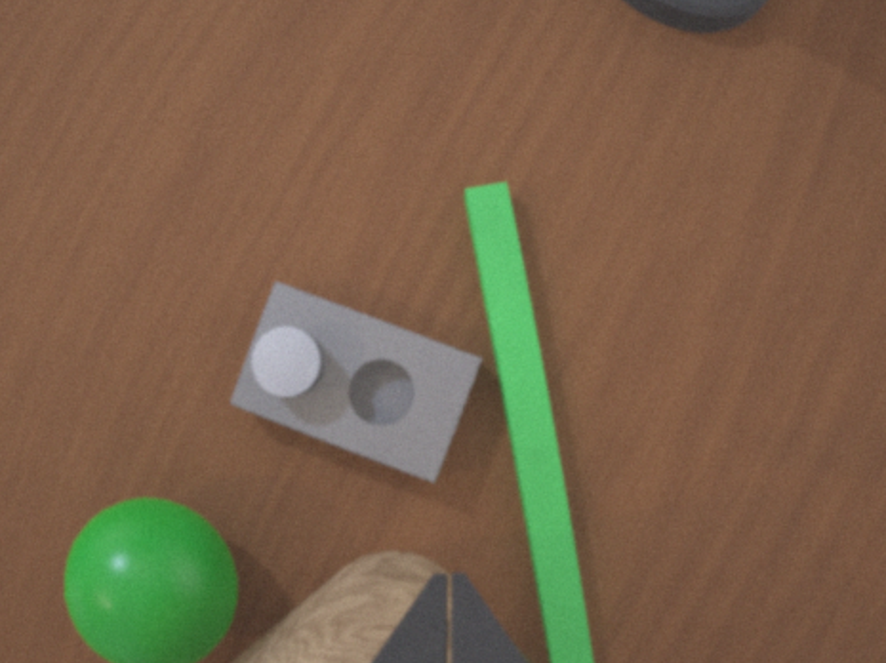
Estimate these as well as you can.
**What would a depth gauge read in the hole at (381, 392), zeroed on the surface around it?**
1.1 cm.

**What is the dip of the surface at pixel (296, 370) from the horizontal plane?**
0 degrees.

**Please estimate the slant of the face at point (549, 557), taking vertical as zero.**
90 degrees.

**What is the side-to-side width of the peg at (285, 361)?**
2.4 cm.

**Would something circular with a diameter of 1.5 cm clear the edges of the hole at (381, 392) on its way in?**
Yep.

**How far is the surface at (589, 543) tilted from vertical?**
90 degrees.

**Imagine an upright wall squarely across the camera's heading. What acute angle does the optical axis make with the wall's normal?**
86 degrees.

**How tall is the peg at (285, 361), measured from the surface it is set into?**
1.5 cm.

